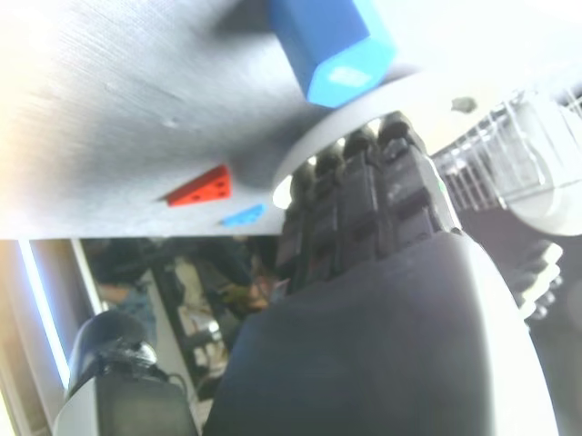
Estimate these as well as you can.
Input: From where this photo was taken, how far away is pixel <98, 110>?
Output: 11.5 cm
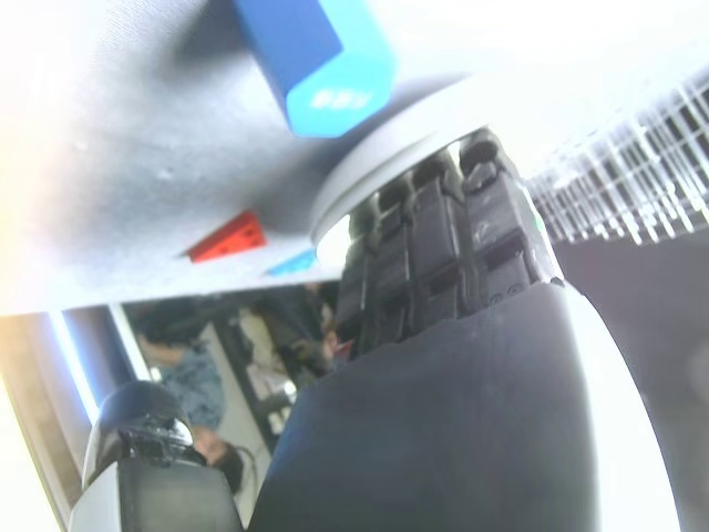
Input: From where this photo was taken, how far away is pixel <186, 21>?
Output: 9.2 cm
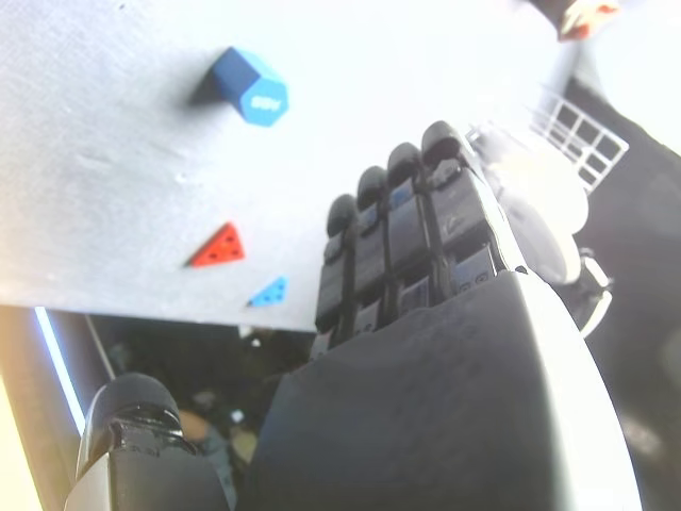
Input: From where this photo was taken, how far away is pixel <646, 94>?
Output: 48.9 cm
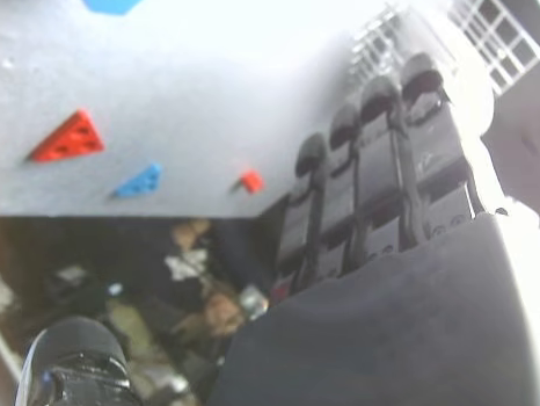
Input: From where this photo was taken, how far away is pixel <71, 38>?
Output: 24.3 cm
